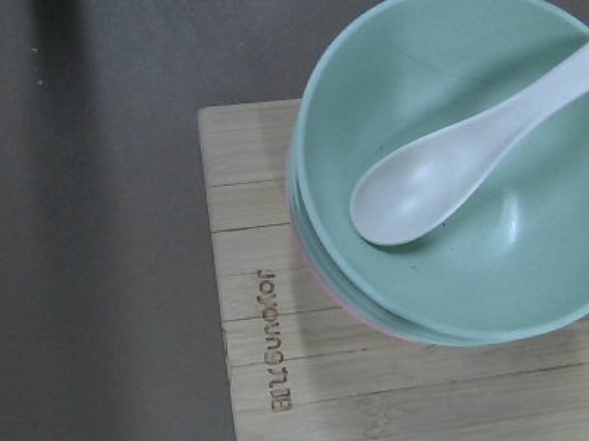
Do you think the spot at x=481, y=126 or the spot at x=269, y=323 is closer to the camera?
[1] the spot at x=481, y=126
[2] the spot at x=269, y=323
[1] the spot at x=481, y=126
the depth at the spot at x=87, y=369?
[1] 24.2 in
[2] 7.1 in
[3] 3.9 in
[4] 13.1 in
[4] 13.1 in
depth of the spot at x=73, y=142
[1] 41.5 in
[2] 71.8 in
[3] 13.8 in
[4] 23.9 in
[3] 13.8 in
